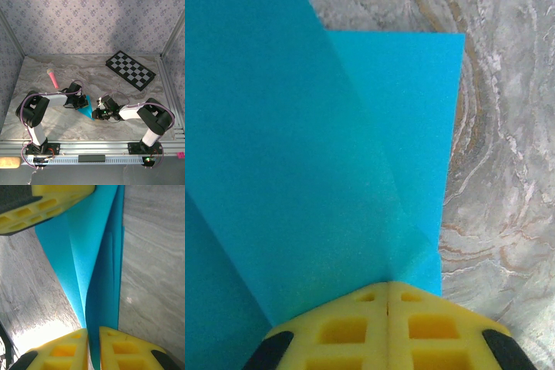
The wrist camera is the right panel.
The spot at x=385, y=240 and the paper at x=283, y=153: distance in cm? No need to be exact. Approximately 4cm.
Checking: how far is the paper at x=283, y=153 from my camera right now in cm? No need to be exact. Approximately 6cm.
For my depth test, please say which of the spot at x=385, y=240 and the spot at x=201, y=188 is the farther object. The spot at x=385, y=240.
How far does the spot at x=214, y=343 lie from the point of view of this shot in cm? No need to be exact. Approximately 7cm.
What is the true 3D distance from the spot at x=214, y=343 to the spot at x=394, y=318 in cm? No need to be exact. Approximately 4cm.
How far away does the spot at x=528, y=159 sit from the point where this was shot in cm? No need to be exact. Approximately 12cm.
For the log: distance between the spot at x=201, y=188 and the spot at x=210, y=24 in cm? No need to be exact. Approximately 3cm.
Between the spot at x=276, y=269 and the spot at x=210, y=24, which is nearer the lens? The spot at x=210, y=24.
